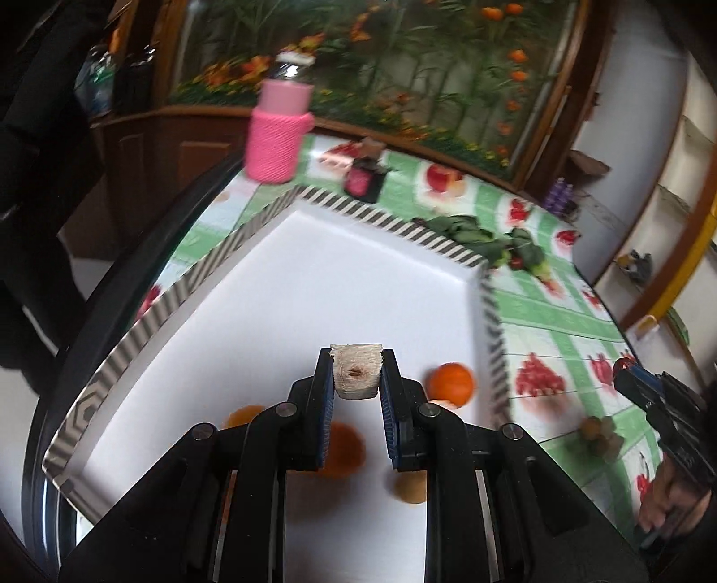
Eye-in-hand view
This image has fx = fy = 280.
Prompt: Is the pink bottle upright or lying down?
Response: The pink bottle is standing upright.

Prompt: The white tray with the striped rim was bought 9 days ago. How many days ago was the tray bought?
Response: 9 days ago

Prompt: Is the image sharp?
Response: No, it looks somewhat soft and blurry.

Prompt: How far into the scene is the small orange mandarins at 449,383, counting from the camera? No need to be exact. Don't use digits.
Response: sixteen centimetres

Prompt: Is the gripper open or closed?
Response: Nearly closed, holding something

